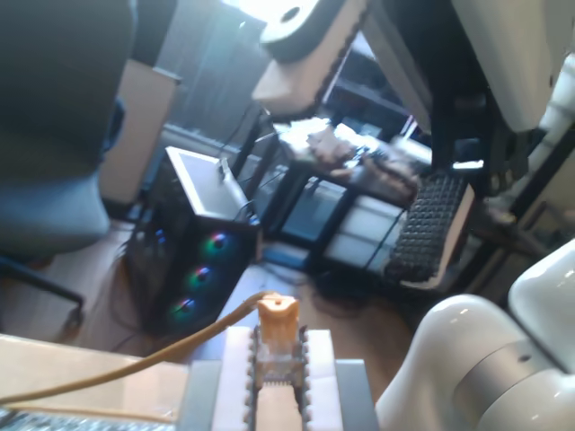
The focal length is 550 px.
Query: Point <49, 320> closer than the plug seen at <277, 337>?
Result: No
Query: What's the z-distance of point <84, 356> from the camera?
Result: 0.69 metres
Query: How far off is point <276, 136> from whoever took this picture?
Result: 2.21 metres
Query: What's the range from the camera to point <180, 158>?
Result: 2.02 metres
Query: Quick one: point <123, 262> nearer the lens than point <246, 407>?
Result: No
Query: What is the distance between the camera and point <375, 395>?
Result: 2.30 metres
